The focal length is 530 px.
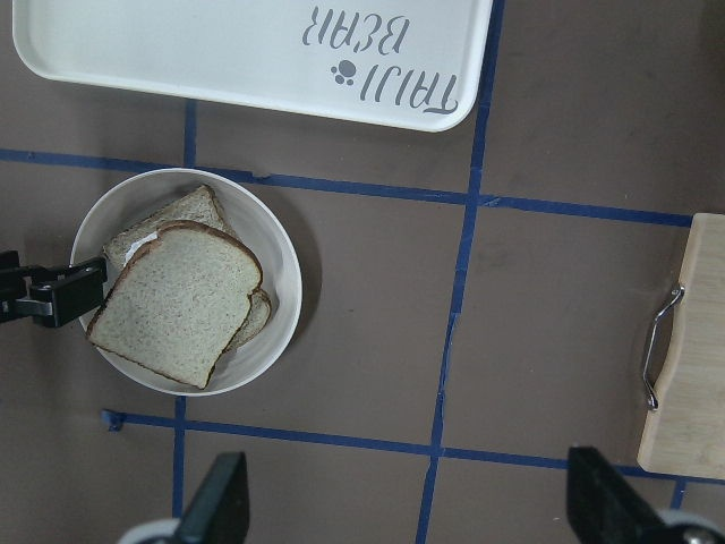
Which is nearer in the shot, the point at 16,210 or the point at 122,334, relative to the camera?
the point at 122,334

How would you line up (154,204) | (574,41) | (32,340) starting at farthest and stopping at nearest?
(32,340), (154,204), (574,41)

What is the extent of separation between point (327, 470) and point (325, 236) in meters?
0.23

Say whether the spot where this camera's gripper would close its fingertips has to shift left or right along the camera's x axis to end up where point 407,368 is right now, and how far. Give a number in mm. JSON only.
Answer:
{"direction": "right", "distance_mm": 27}

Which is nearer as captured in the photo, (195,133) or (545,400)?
(195,133)

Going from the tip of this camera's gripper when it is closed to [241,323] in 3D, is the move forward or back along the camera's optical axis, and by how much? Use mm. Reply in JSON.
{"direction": "forward", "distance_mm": 291}

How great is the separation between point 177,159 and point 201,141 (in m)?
0.03

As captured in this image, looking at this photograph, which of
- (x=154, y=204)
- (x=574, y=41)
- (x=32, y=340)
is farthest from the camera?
(x=32, y=340)

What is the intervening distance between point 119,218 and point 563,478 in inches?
18.55

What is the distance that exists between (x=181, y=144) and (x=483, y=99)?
0.26 m

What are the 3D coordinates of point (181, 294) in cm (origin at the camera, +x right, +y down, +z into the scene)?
(-15.0, 1.8, 43.1)

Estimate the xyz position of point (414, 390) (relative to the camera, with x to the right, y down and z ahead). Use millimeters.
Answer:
(46, 110, 488)

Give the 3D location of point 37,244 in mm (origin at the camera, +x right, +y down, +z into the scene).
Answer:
(-294, -25, 472)

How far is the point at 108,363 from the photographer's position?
0.49 metres

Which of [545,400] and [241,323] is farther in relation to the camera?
[545,400]

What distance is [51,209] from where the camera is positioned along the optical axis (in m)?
0.47

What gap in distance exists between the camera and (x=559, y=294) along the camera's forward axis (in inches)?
18.30

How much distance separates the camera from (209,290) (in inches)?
17.17

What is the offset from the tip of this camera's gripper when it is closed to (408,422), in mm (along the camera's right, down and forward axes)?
(29, 83, 334)

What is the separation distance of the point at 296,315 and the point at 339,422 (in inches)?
4.70

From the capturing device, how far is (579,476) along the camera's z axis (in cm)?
13.7

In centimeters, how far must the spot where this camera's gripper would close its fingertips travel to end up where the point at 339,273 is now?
31.6

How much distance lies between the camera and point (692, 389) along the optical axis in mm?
463

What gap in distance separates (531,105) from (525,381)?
0.24m

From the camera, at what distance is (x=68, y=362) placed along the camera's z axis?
49.4cm

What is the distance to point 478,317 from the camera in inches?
18.57

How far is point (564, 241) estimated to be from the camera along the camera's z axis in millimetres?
455
